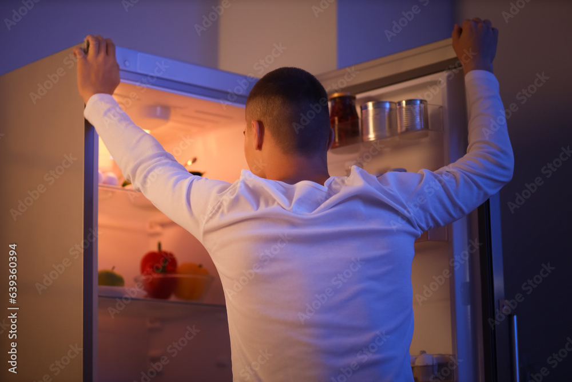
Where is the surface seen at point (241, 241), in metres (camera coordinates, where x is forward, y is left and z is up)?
(0.97, 0.07, -0.08)

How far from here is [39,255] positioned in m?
1.37

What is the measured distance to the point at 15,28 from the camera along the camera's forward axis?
194 centimetres

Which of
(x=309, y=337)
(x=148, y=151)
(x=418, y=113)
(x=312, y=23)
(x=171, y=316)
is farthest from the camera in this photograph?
(x=312, y=23)

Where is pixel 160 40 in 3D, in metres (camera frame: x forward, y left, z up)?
(2.35, 0.50, 0.59)

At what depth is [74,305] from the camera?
1271 mm

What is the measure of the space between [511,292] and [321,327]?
1.16 meters

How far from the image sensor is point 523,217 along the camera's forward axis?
1.89m

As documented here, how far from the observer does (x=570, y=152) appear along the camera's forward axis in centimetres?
182

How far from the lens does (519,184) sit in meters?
1.91

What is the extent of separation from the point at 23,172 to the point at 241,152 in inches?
23.4

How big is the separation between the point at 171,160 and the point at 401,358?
0.53m

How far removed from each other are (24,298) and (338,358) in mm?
819

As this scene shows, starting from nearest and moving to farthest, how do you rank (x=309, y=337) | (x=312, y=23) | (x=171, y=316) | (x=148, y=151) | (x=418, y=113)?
(x=309, y=337), (x=148, y=151), (x=418, y=113), (x=171, y=316), (x=312, y=23)

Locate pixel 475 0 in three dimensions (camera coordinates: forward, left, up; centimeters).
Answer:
(219, -70, 70)

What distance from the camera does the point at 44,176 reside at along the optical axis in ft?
4.53

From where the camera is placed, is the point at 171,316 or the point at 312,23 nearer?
the point at 171,316

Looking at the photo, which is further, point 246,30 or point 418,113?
point 246,30

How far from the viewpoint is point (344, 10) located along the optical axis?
2137 mm

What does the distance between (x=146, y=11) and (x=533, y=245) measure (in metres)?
1.64

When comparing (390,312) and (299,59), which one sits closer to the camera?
(390,312)

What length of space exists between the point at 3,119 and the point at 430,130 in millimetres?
1049

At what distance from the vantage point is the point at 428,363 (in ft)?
4.45
